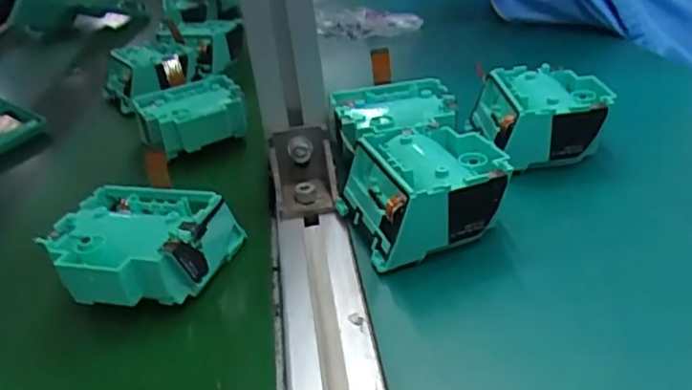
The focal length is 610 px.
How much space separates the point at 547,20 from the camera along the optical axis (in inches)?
25.06

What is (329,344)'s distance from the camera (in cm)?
25.9

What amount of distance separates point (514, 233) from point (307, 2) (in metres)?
0.171

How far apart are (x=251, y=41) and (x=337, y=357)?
7.69 inches

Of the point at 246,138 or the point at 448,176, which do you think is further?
the point at 246,138

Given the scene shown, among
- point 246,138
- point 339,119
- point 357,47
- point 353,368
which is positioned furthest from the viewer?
point 357,47

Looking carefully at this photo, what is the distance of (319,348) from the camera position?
0.258m

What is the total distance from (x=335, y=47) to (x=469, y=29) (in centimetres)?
14.8

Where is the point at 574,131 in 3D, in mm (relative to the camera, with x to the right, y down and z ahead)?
(134, -37, 353)

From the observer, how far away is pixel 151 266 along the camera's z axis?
27.5cm

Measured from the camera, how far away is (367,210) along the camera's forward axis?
0.319 metres

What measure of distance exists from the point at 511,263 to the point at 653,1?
404 mm

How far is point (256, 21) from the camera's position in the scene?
34.6 cm

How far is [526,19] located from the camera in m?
0.645

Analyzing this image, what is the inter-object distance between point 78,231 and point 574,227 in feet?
0.831

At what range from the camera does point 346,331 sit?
10.49 inches

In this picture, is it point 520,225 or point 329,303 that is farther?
point 520,225

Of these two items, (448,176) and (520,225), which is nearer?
(448,176)

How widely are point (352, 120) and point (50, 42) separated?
0.721m

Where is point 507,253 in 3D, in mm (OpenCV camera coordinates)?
(81, 30, 306)

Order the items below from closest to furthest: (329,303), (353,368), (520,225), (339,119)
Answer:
(353,368)
(329,303)
(520,225)
(339,119)

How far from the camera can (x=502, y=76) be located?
40.3cm

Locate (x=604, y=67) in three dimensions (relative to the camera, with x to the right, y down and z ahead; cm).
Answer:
(21.5, -10.6, 50.4)
